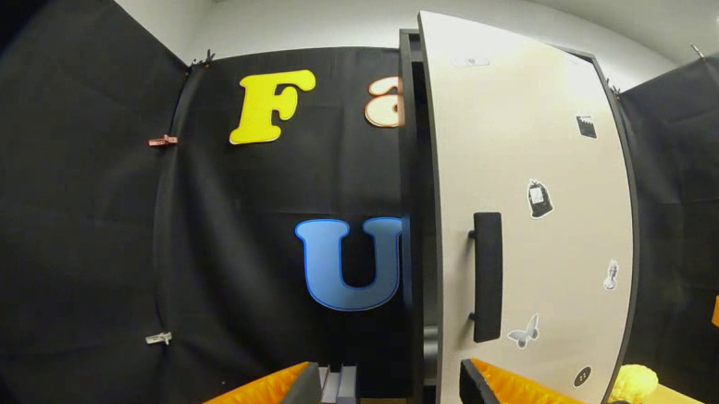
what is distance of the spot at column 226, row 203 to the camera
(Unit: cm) Somewhere near 82.3 centimetres.
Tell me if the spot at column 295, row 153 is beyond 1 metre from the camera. No
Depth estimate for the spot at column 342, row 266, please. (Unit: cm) 77.5 centimetres from the camera.
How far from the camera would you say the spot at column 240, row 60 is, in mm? Roughly 916 millimetres from the viewpoint.
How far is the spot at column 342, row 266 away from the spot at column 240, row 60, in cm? Around 90.1 centimetres, point to point.
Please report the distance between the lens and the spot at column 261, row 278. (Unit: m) Roughly 0.784 metres.
